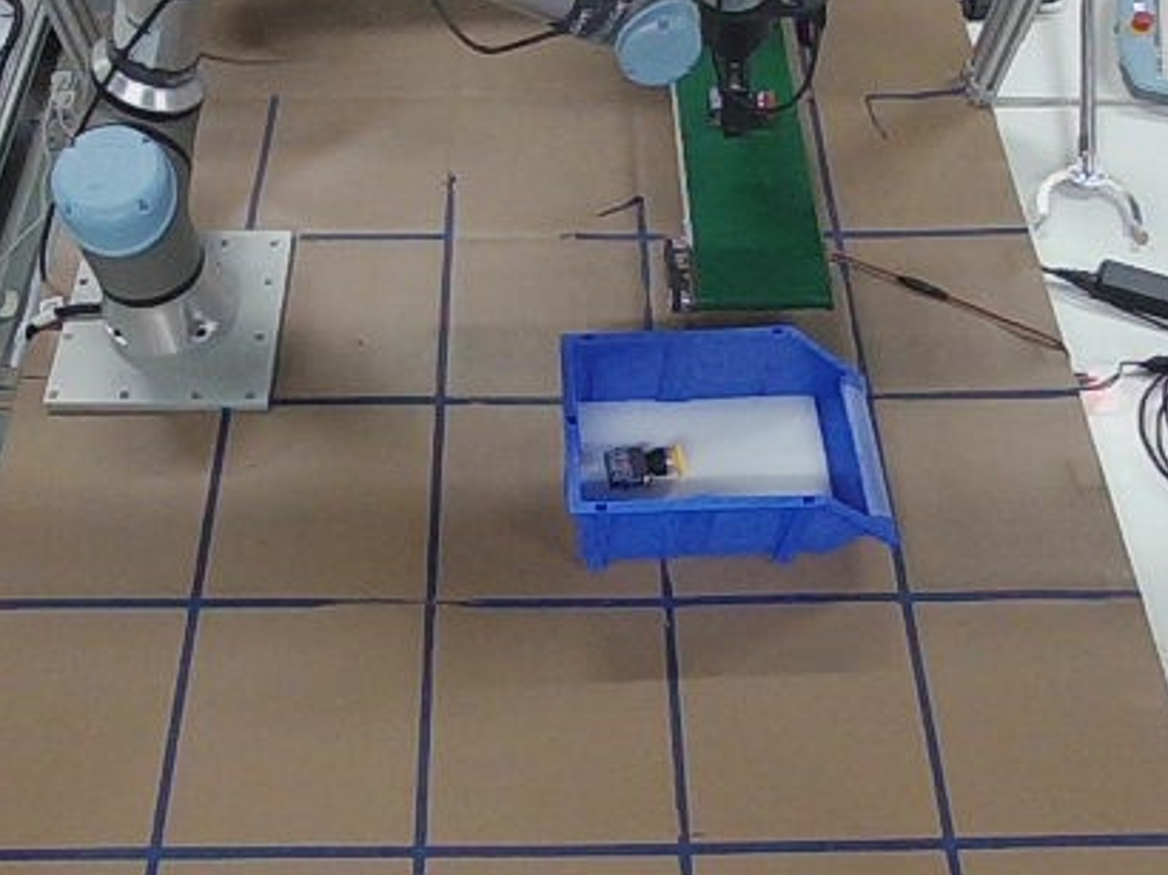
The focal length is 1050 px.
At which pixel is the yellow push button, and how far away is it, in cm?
(625, 466), 107.3 cm
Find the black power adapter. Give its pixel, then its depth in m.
(1158, 292), 1.316 m
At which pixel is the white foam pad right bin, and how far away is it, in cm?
(736, 448), 111.2 cm
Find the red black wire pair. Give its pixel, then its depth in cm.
(898, 277), 125.9 cm
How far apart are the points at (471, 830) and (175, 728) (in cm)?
30.1
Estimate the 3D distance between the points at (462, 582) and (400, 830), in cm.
24.6
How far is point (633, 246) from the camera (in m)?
1.29
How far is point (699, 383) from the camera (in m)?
1.13
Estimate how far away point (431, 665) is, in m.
1.03
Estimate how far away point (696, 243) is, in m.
1.20
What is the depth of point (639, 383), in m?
1.13
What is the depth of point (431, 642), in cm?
104.0
